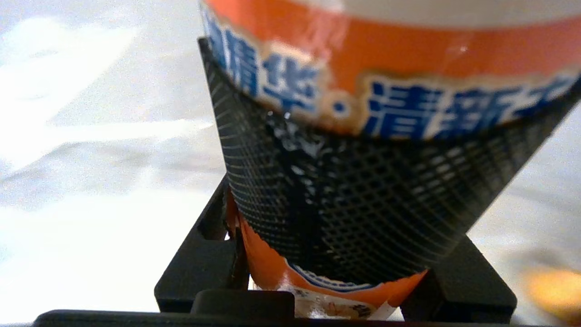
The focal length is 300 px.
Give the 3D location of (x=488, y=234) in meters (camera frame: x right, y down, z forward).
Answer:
(0.364, 0.124, 0.542)

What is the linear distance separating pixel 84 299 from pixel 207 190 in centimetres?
29.5

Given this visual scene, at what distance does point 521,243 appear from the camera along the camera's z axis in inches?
22.15

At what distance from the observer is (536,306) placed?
49.5 centimetres

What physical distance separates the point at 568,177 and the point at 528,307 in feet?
0.753

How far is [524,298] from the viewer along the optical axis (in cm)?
50.8

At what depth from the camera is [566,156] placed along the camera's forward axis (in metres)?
0.432

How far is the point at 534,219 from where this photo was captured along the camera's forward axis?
20.64 inches

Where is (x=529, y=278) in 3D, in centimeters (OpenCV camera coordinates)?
(43.0, 19.9, 52.8)

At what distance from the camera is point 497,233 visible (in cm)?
54.4

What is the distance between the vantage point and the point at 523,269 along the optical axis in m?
0.551

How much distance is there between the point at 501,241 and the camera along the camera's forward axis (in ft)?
1.831

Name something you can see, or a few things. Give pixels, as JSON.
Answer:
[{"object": "orange-labelled container", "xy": [408, 59]}]
